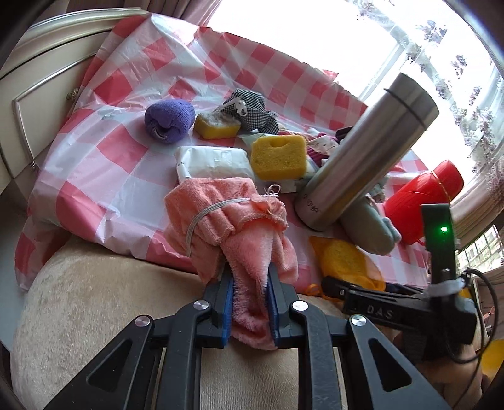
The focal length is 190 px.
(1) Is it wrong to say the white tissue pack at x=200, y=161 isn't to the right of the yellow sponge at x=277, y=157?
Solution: no
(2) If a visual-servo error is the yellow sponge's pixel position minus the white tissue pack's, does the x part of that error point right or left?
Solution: right
